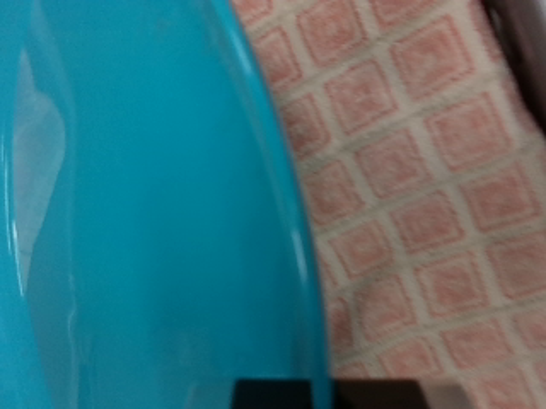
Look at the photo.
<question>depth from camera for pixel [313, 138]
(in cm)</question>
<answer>16.3 centimetres.</answer>
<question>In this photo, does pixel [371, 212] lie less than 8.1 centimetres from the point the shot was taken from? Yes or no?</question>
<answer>No.</answer>
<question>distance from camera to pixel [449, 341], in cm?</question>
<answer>16.6 centimetres.</answer>
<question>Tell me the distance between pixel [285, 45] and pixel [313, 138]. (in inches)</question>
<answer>It comes to 1.2 inches.</answer>
